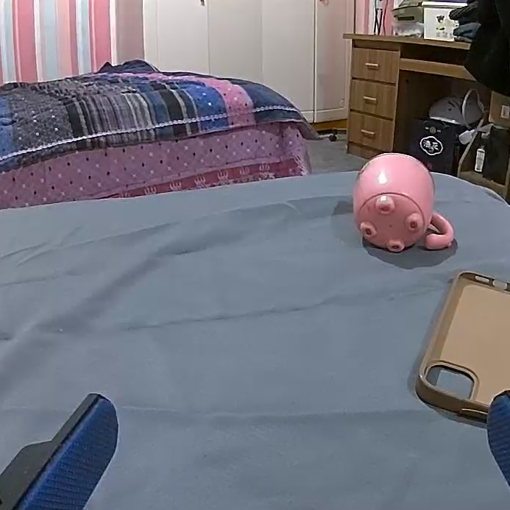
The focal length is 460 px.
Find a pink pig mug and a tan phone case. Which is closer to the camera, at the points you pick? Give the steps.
Pink pig mug: pixel (394, 202), depth ≈ 38.4 cm
Tan phone case: pixel (486, 342), depth ≈ 28.9 cm
Comparison: 28.9 < 38.4
Closer to the camera: tan phone case
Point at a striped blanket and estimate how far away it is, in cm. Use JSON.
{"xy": [20, 127], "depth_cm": 98.4}
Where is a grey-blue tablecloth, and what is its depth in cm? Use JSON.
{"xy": [190, 363], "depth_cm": 27.1}
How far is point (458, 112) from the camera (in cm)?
224.3
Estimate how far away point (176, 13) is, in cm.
227.8
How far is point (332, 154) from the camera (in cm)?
270.3
